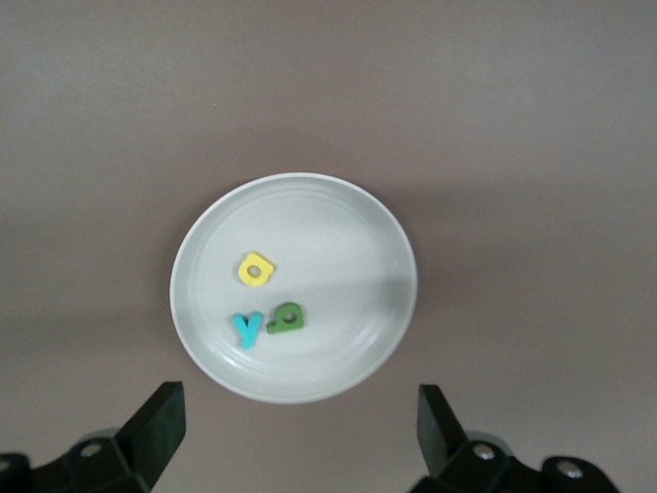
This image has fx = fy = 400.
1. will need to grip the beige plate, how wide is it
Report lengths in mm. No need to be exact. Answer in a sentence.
I'd put it at 198 mm.
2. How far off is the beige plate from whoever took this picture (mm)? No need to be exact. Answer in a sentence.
The depth is 325 mm.
